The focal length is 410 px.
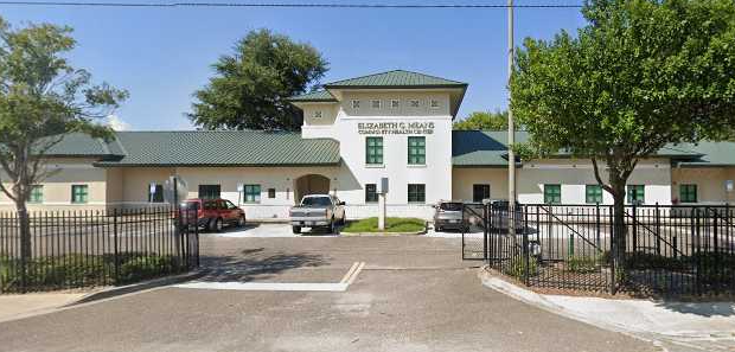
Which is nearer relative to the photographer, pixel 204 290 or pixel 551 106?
pixel 551 106

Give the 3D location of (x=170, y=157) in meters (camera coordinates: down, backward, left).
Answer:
(-1.24, -27.25, 12.73)

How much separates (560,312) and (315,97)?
22667mm

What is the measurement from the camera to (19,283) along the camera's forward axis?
9254 mm

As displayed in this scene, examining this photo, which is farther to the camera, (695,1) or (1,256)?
(1,256)

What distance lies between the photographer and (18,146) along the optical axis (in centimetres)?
971

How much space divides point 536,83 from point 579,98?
996 mm

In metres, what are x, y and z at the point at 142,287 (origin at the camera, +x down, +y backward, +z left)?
(2.52, -9.59, 5.06)

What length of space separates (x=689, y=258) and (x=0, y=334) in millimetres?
14308

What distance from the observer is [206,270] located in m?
11.4

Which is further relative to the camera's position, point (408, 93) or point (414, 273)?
point (408, 93)

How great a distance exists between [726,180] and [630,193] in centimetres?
696

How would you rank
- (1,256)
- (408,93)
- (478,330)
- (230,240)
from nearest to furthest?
1. (478,330)
2. (1,256)
3. (230,240)
4. (408,93)

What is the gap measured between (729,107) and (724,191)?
80.7ft

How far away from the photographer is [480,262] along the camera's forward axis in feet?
39.6

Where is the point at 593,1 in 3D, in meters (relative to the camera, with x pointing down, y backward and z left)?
(-3.57, -8.13, -4.64)

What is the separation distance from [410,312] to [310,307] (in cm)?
195

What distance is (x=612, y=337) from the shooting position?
244 inches

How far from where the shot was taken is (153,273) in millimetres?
10263

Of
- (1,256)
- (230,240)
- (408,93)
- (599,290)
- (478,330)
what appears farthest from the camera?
(408,93)

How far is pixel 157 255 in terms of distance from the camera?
36.1 ft

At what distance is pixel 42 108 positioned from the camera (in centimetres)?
937

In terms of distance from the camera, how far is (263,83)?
134 ft
